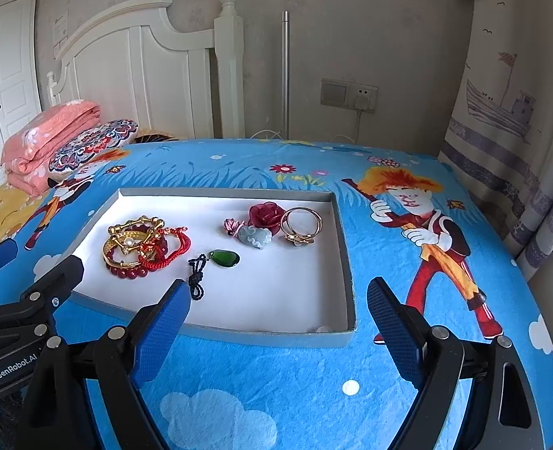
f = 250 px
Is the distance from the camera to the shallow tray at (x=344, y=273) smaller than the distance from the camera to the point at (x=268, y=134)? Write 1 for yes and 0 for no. 1
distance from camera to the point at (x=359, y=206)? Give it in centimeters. 31.8
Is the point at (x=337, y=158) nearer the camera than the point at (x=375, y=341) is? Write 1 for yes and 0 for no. 0
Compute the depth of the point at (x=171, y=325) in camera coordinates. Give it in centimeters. 8.9
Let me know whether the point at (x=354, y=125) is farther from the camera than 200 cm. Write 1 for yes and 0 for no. 0
